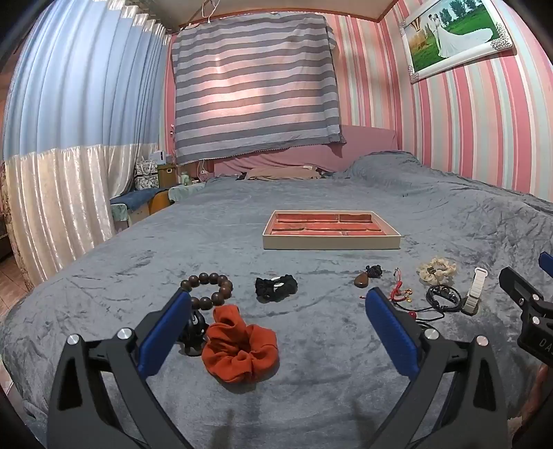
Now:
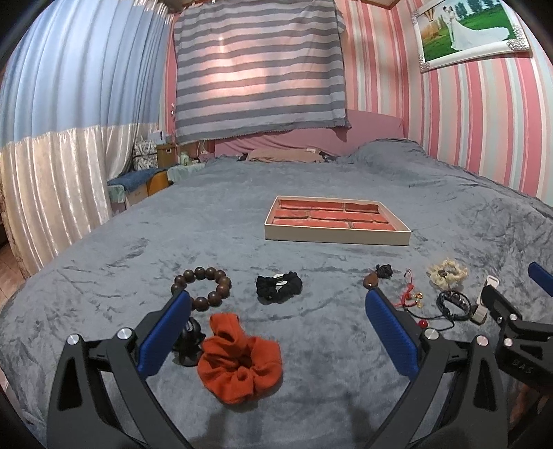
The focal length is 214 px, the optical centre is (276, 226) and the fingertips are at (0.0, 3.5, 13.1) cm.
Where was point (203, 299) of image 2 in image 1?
[206, 299]
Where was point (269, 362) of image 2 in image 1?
[266, 345]
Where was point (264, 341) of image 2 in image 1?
[262, 328]
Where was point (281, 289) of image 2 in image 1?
[278, 290]
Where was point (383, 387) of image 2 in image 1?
[373, 370]
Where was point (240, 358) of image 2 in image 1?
[239, 344]
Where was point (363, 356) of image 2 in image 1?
[353, 343]
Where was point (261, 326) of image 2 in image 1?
[260, 321]
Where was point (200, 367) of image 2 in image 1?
[204, 354]
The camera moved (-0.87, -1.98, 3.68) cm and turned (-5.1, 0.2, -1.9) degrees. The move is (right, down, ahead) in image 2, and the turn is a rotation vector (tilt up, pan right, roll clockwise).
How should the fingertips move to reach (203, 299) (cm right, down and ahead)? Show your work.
Same point in image 1: (206, 299)
Lens distortion: small
With the camera's turn undone = (206, 299) rotated by (5.1, -0.2, 1.9) degrees = (205, 276)
Shift in y = 276 - 299 = -23 px
Pixels from centre = 276 - 226 = 50 px
Depth = (focal length × move down - pixels from centre × move ahead) / shift = (214 × (-1.98) - 50 × 3.68) / (-23) = (-423.72 - 184) / (-23) = -607.72 / (-23) = 26.4 cm
Right of the camera ≈ -10.0 cm
Down from the camera ≈ 9.9 cm
Offset = (right, down, depth) - fingertips = (-10.0, 9.9, 26.4) - (0.0, 3.5, 13.1) = (-10.0, 6.4, 13.3) cm
If I closed now, would that point be between the fingertips? no
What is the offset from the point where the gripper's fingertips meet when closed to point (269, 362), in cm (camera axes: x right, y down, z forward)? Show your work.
Same point in image 1: (266, 345)
Lens distortion: too large to triangulate
Depth by eye ≈ 16.3 cm
Right of the camera ≈ -0.6 cm
Down from the camera ≈ 12.1 cm
Offset = (right, down, depth) - fingertips = (-0.6, 12.1, 16.3) - (0.0, 3.5, 13.1) = (-0.6, 8.6, 3.2) cm
If I closed now, would that point be between the fingertips? no
